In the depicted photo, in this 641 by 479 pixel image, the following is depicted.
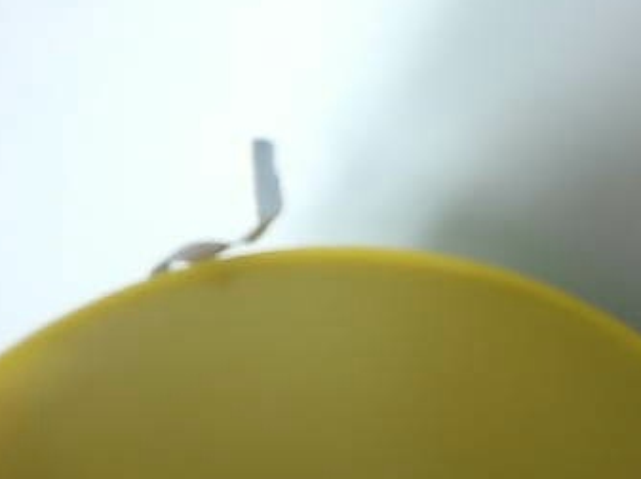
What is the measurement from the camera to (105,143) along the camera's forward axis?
15.9cm

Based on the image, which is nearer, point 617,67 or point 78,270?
point 617,67

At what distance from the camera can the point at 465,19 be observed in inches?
4.22

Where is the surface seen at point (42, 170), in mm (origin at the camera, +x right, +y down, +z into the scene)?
(-53, -13, 174)

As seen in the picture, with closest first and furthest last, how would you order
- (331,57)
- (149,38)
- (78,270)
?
(331,57)
(149,38)
(78,270)

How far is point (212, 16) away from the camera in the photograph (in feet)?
0.434

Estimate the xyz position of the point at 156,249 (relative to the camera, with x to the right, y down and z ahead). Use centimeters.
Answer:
(-3.0, 0.2, 16.3)

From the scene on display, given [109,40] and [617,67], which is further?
[109,40]

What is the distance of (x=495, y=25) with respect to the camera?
0.105 meters

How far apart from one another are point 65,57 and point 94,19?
12 mm

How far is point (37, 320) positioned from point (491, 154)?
123 millimetres

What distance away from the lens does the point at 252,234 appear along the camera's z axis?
142 millimetres

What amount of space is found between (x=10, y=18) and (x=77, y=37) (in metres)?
0.017

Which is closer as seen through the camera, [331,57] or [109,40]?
[331,57]

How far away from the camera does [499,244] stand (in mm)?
116

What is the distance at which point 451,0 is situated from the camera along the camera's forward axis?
10.7 centimetres

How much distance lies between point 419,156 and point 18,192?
97 mm

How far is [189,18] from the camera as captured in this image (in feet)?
0.444

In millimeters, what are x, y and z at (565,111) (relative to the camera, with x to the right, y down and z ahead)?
(30, -16, 103)

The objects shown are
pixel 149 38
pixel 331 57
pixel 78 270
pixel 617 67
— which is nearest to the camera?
pixel 617 67

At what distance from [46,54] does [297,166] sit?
0.055 meters

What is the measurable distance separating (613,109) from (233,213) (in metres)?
0.069

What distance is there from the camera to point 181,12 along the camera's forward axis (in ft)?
0.446
